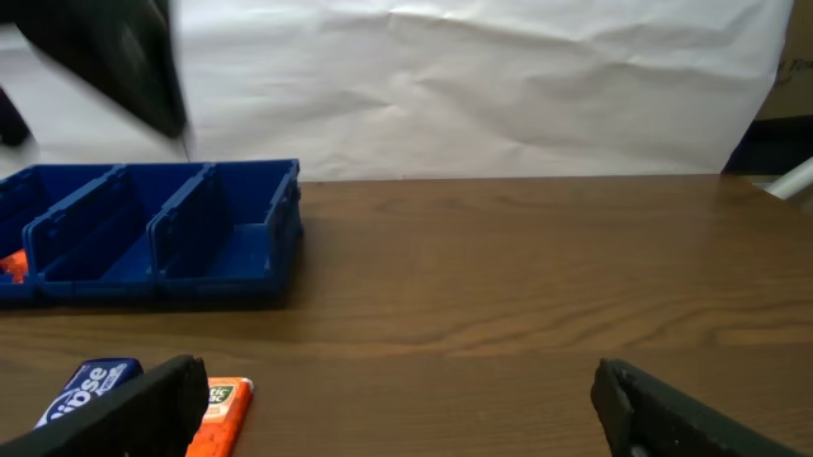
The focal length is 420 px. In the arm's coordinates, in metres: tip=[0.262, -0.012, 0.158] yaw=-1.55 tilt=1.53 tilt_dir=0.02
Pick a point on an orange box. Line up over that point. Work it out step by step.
Orange box: pixel (222, 413)
Going straight down, the gripper lands: below the image
Gap right in the image ≈ -0.118 m
Gap up in the image ≈ 0.094 m
Image right, in the arm's axes = (cos(yaw), sin(yaw)) = (cos(-1.55), sin(-1.55)) = (0.021, -1.000)
Image up, in the arm's axes = (-sin(yaw), cos(yaw)) = (1.000, 0.021)
Move = gap right × image right + gap up × image up = -0.118 × (0.021, -1.000) + 0.094 × (1.000, 0.021) = (0.092, 0.120) m
Goal = tip + move = (0.262, -0.012) + (0.092, 0.120) = (0.354, 0.108) m
Length of the move = √(0.092² + 0.120²) = 0.151 m
Lined up already (within 0.02 m)? 0.151 ≥ 0.02, so no
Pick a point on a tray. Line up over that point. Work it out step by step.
Tray: pixel (154, 229)
Going straight down, the gripper lands: below the image
Gap right in the image ≈ -0.209 m
Gap up in the image ≈ 0.217 m
Image right, in the arm's axes = (cos(yaw), sin(yaw)) = (cos(-1.55), sin(-1.55)) = (0.021, -1.000)
Image up, in the arm's axes = (-sin(yaw), cos(yaw)) = (1.000, 0.021)
Move = gap right × image right + gap up × image up = -0.209 × (0.021, -1.000) + 0.217 × (1.000, 0.021) = (0.213, 0.214) m
Goal = tip + move = (0.262, -0.012) + (0.213, 0.214) = (0.475, 0.202) m
Length of the move = √(0.213² + 0.214²) = 0.302 m
Lined up already (within 0.02 m)? 0.302 ≥ 0.02, so no
